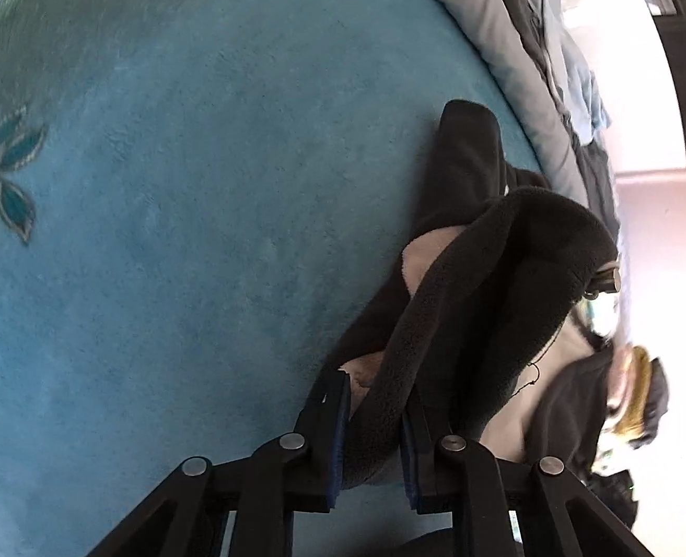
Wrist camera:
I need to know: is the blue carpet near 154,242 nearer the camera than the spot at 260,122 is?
yes
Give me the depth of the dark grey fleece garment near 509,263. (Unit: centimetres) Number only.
12.2
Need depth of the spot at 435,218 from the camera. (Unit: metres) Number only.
0.158
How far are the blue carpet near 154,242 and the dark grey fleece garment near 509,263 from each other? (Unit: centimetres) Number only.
14.3
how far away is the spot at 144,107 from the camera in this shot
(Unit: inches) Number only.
3.9
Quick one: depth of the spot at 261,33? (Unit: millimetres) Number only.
131
